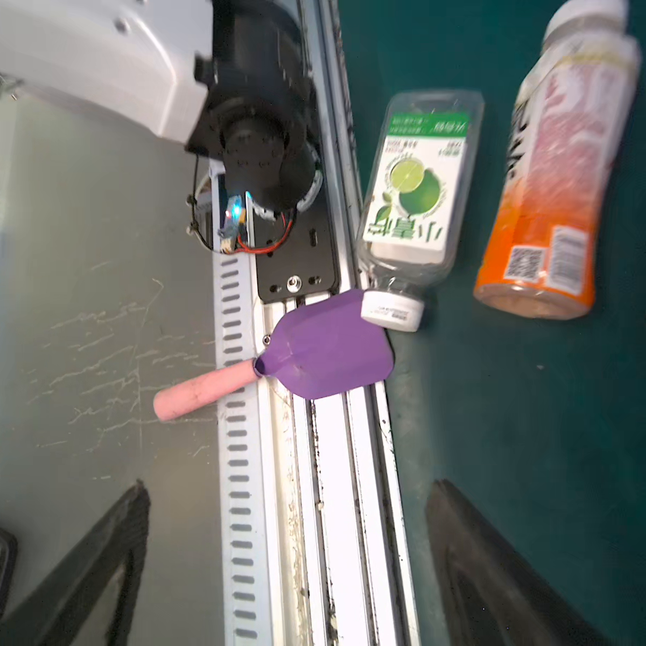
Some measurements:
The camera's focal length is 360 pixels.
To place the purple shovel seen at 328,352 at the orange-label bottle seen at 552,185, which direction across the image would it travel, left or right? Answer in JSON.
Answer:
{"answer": "right"}
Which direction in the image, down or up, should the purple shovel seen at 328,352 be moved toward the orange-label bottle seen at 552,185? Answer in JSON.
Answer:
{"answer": "up"}
